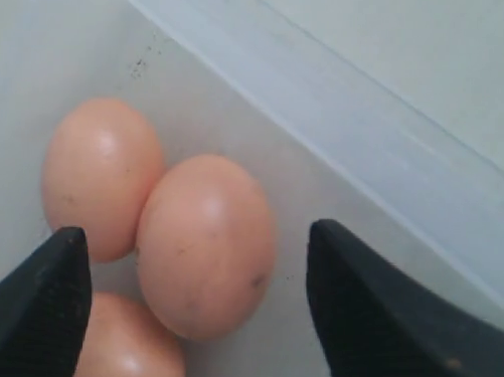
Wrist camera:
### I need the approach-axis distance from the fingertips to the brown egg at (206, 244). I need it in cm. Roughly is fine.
1 centimeter.

